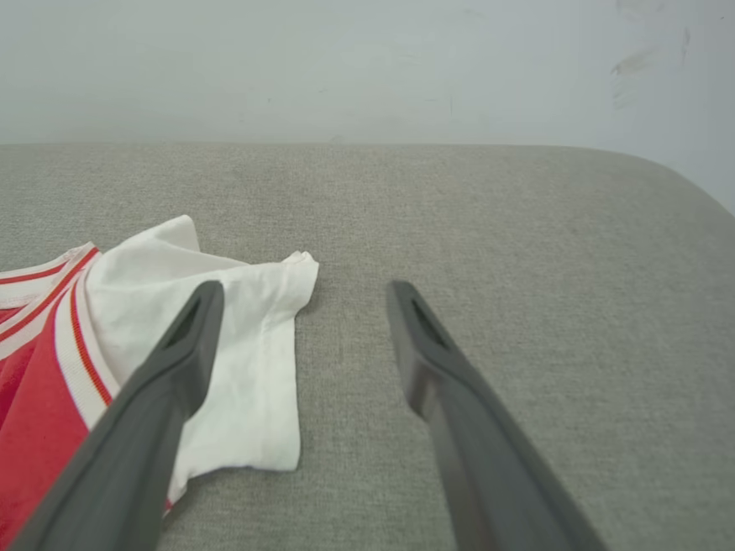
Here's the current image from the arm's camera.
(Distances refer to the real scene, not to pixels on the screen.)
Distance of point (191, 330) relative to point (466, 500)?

around 6.0cm

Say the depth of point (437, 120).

around 55.7cm

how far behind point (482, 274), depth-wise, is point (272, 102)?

around 25.7cm

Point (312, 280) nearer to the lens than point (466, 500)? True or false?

false

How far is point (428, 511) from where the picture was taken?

around 16.3cm

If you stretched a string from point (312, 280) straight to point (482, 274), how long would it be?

around 10.7cm

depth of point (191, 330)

around 8.4cm

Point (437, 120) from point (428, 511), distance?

around 49.6cm

